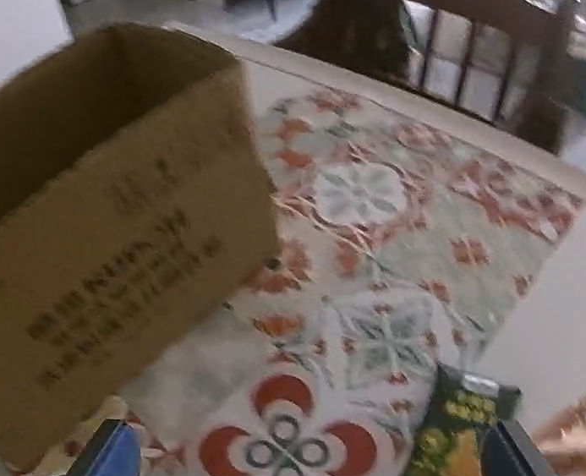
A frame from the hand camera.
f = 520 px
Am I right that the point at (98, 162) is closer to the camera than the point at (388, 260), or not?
yep

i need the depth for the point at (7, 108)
about 0.299 meters

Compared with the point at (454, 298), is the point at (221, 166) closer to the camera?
yep

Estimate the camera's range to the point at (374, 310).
about 0.321 meters

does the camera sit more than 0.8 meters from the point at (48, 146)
nope

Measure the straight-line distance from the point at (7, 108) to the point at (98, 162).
about 0.143 meters

